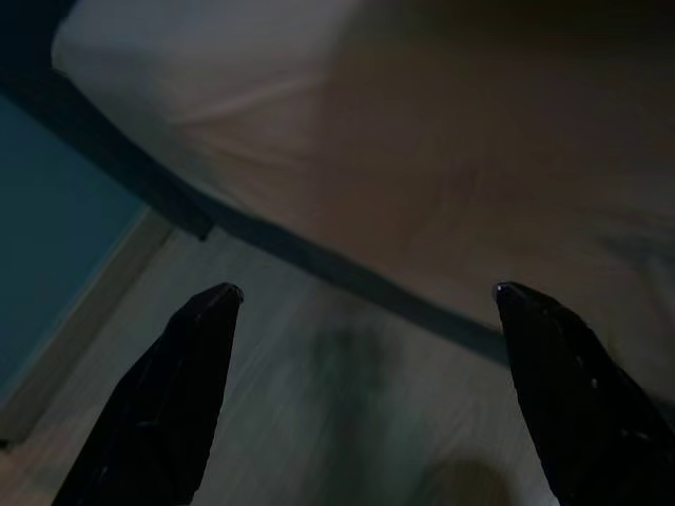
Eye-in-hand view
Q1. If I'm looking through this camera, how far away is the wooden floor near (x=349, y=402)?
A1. about 50 centimetres

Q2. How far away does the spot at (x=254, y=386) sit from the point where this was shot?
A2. about 55 centimetres

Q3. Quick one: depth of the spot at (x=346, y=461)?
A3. about 47 centimetres

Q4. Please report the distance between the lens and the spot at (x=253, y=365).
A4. about 56 centimetres

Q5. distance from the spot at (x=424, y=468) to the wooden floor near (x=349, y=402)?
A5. about 11 centimetres

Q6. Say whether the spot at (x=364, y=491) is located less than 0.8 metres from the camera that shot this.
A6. yes

